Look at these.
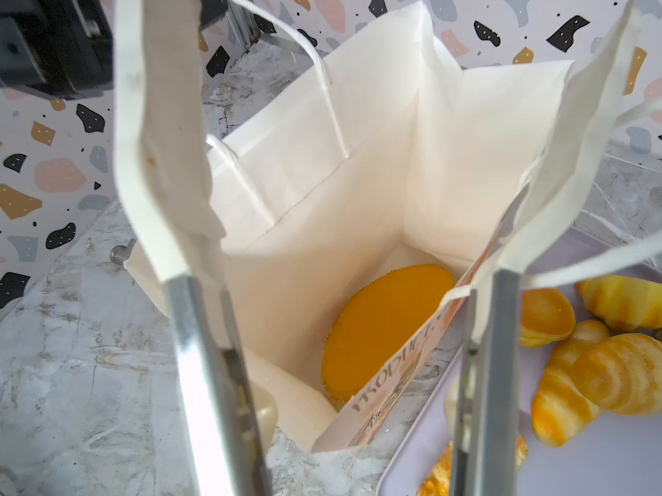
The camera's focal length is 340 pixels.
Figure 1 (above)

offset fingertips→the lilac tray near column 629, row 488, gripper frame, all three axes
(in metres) right by 0.244; down by 0.211; forward by 0.141
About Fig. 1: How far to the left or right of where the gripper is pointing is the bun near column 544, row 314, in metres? right by 0.177
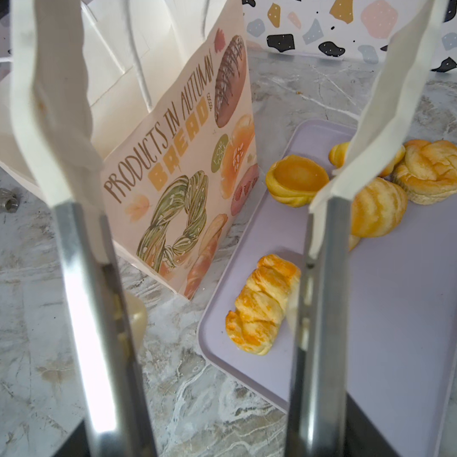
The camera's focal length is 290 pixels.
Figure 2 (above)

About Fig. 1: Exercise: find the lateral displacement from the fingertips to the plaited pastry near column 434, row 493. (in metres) right by 0.058
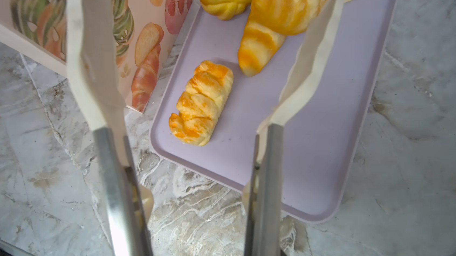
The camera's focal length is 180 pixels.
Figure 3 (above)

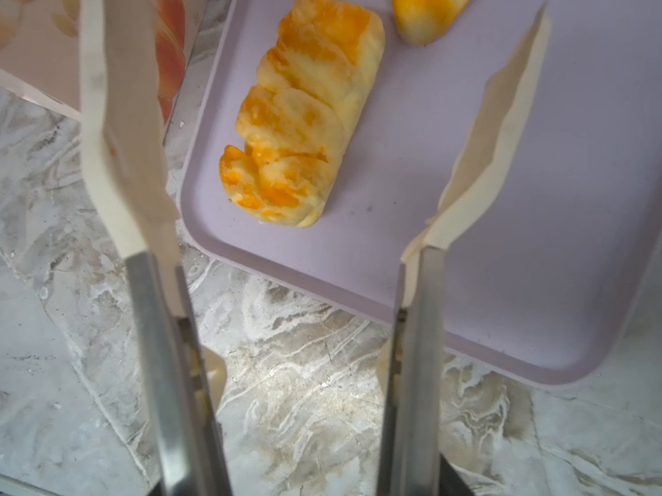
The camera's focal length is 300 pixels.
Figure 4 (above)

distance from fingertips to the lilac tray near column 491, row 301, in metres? 0.144
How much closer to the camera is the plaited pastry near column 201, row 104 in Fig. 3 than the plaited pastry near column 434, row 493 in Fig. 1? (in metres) 0.066
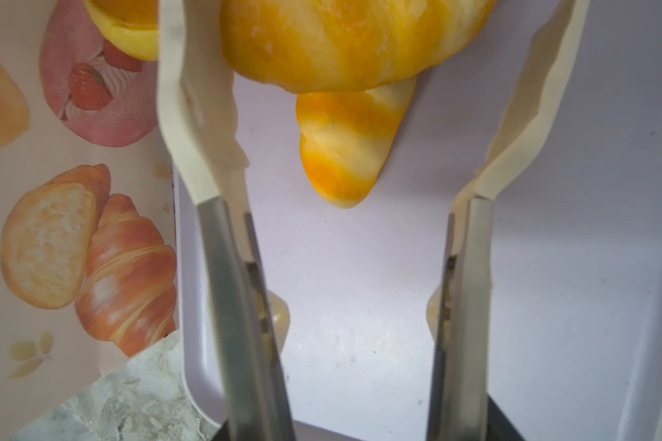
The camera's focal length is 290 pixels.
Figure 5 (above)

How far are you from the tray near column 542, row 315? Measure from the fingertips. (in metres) 0.107
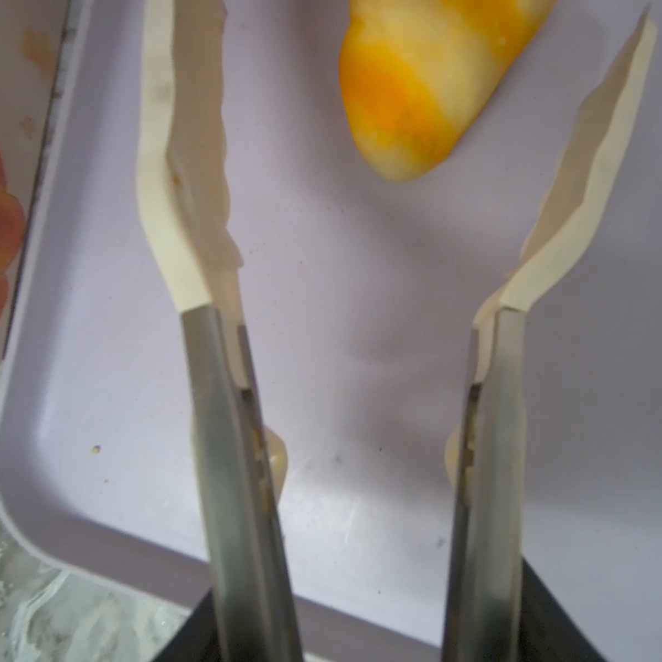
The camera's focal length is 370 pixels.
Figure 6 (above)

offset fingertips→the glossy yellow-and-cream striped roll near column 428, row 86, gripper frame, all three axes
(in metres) right by 0.015; up by 0.097; forward by 0.055
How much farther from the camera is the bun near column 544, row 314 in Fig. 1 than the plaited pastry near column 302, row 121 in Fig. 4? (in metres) 0.196
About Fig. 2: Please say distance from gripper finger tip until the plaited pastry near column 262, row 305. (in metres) 0.238
